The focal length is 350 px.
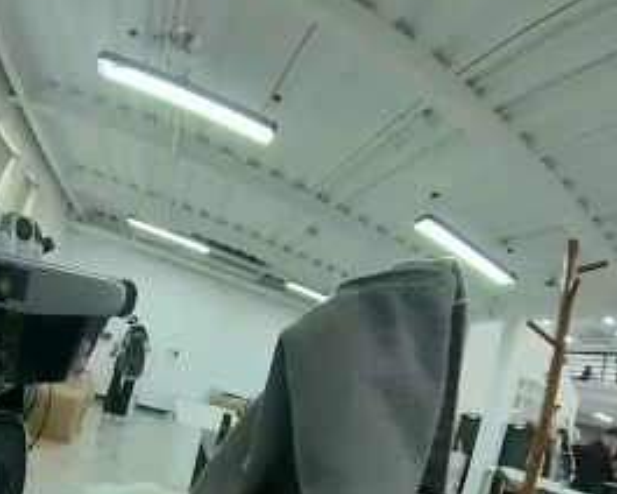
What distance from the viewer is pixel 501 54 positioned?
5.279ft

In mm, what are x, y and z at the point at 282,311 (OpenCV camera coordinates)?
(-439, 1044, 5853)

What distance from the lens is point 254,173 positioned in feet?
11.20

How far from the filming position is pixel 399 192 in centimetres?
303.0

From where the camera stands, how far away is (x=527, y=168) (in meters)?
2.02

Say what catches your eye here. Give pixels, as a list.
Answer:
- cloth [345,453]

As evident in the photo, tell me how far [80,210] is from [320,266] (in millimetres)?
3782

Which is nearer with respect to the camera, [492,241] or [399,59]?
[399,59]

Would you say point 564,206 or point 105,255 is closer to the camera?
point 564,206

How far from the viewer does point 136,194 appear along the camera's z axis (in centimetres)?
473.0

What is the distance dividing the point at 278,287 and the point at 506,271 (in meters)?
3.81

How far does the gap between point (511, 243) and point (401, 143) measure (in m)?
1.48

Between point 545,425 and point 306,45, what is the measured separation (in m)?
2.17

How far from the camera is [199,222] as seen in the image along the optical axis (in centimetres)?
497.2

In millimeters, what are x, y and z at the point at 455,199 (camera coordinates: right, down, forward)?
(1173, -434, 2813)

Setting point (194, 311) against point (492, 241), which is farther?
point (194, 311)

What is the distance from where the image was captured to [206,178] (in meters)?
3.91

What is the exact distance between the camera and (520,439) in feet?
10.20
